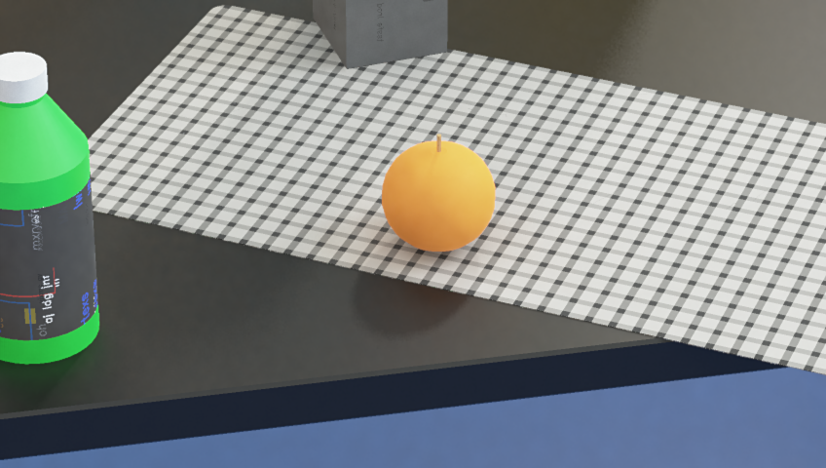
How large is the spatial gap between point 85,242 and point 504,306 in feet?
0.762

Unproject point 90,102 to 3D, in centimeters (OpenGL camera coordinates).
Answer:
(-19.3, 7.8, -194.5)

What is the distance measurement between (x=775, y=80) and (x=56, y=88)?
1.426 ft

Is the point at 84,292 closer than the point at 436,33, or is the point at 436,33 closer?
the point at 84,292

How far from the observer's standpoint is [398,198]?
1778 mm

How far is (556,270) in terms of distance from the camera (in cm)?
179.1

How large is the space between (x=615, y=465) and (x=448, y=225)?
1.009 meters

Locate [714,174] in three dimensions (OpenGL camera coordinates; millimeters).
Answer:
(174, 35, -1877)

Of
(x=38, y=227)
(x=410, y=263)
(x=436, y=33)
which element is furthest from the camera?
(x=436, y=33)

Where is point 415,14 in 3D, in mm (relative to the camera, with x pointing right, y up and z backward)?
(1, 133, -1973)

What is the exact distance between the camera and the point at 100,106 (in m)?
1.941

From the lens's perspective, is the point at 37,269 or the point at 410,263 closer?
the point at 37,269

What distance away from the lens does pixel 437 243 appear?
5.850ft

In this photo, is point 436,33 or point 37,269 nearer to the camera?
point 37,269

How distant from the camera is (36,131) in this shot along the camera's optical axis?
1.657m

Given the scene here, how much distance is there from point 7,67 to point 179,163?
0.244 metres

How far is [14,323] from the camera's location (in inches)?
66.98

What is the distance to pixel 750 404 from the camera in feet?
9.277

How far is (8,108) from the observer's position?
1.655m

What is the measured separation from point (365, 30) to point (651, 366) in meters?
0.335

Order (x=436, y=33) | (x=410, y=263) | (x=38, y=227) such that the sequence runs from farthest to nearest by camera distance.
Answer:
(x=436, y=33), (x=410, y=263), (x=38, y=227)

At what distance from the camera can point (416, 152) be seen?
178.7 centimetres

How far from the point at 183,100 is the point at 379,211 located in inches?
6.72
